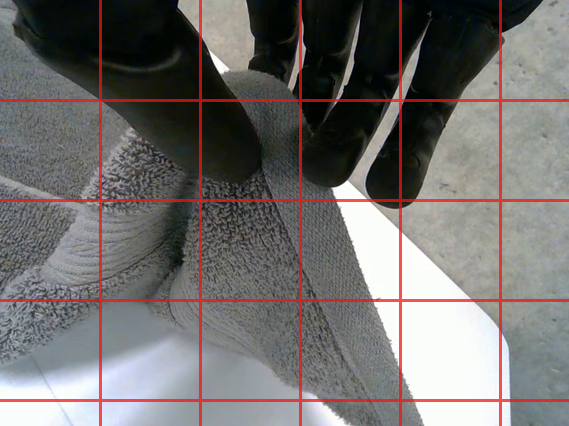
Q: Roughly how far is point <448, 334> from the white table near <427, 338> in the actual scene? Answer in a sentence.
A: The segment joining point <448, 334> and the white table near <427, 338> has a length of 5.1 cm.
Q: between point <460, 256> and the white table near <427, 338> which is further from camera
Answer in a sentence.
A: Of the pair point <460, 256> and the white table near <427, 338>, the one farther out is point <460, 256>.
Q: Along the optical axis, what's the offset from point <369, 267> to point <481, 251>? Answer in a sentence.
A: Compared with point <369, 267>, point <481, 251> is farther from the lens by 7.6 cm.
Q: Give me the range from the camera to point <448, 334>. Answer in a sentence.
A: The estimated depth of point <448, 334> from the camera is 47.2 cm.
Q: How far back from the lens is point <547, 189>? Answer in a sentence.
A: Looking through the camera, point <547, 189> is about 49.1 cm away.
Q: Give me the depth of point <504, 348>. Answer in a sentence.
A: Looking through the camera, point <504, 348> is about 51.9 cm away.
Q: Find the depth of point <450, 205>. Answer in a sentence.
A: In this image, the depth of point <450, 205> is roughly 56.6 cm.
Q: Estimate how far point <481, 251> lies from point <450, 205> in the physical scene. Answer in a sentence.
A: distance from point <450, 205> to point <481, 251> is roughly 8.7 cm
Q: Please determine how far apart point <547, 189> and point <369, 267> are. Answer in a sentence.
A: The distance of point <547, 189> from point <369, 267> is about 28.0 cm.
